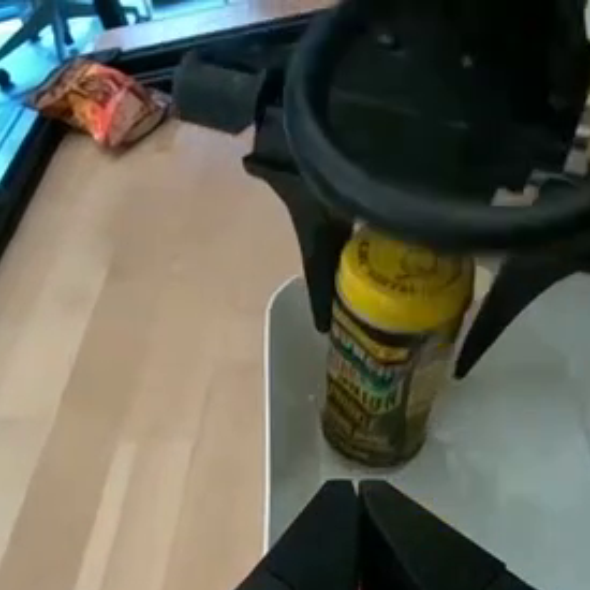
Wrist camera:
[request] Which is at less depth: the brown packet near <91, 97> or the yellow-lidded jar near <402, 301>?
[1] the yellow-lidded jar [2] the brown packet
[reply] [1] the yellow-lidded jar
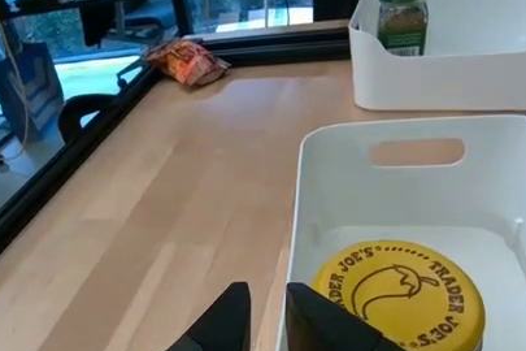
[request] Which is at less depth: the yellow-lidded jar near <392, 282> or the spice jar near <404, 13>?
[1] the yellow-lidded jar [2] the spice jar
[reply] [1] the yellow-lidded jar
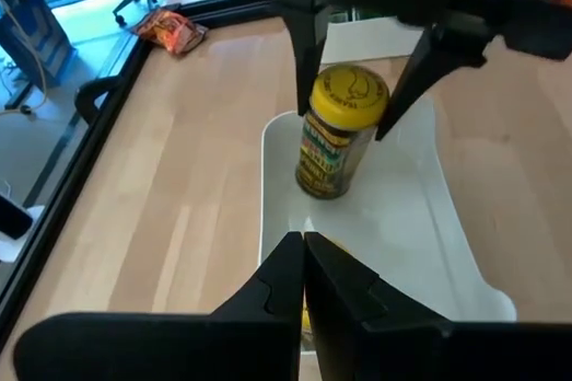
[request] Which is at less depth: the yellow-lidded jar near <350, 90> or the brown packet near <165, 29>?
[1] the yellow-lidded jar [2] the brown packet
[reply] [1] the yellow-lidded jar
